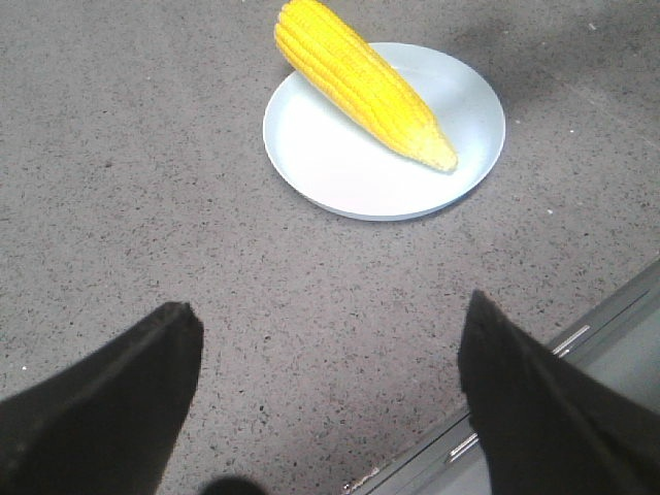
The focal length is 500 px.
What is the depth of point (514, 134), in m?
0.396
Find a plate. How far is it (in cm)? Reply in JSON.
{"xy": [331, 160], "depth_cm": 38.8}
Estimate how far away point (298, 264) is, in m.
0.341
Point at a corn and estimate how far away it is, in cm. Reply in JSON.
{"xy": [315, 40], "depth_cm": 38.1}
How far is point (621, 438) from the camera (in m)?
0.067
